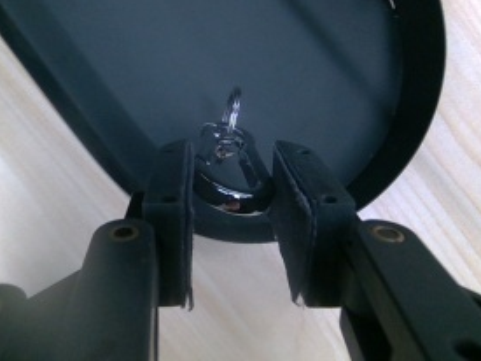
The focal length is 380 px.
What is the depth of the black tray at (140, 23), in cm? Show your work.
Real size: about 17.8 cm
Opposite edges: (32, 73), (441, 73)
Apparent size = 441 - 32 = 409 px
Distance = focal length * real size / apparent size = 380 * 17.8 / 409 = 16.5 cm
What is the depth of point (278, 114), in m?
0.180
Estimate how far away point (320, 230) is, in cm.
7.5
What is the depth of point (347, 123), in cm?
18.1
